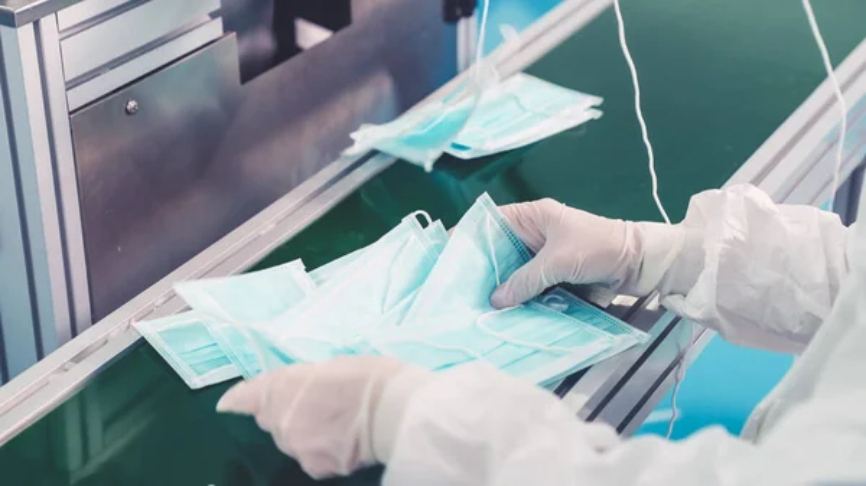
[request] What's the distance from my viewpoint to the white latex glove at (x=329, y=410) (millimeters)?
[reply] Its depth is about 1222 mm.
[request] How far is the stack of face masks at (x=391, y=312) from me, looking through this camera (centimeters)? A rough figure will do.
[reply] About 141 cm.
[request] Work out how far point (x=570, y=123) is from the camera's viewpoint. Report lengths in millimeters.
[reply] About 1719 mm.
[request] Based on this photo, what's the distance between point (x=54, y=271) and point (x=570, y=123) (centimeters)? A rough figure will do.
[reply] I get 51 cm.
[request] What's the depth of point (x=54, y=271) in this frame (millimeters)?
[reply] Maybe 1763 mm.
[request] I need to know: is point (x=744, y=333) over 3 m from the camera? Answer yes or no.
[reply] no
